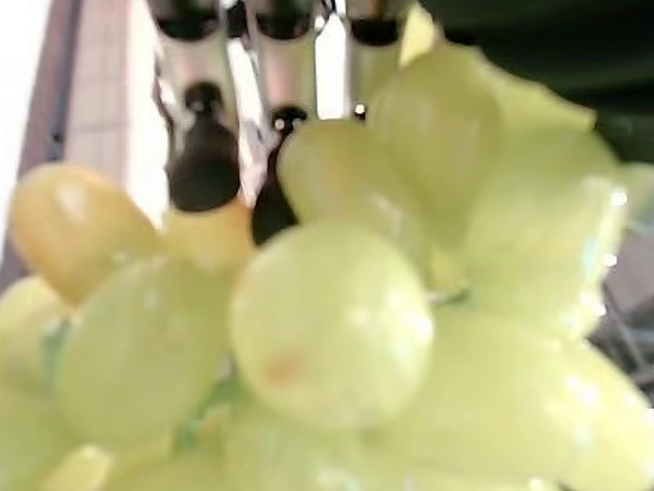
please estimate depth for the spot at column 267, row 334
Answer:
2.4 in
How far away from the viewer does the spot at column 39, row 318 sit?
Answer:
3.0 in
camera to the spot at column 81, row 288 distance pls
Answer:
3.2 in
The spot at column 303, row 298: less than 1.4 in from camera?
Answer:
No
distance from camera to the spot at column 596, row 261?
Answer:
2.8 in
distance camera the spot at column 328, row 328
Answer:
2.4 in
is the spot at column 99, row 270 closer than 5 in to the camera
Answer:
Yes
